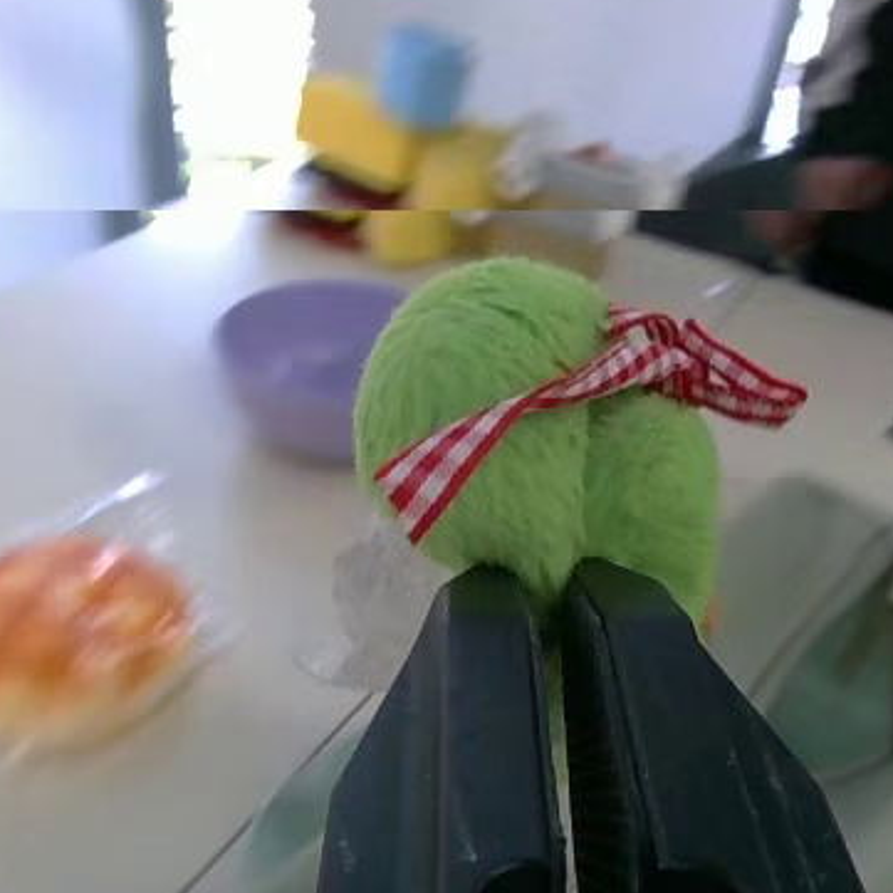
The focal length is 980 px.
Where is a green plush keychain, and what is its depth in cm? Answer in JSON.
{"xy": [535, 441], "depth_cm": 9.8}
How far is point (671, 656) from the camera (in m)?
0.075
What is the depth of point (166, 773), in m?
0.348
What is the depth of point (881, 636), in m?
0.221
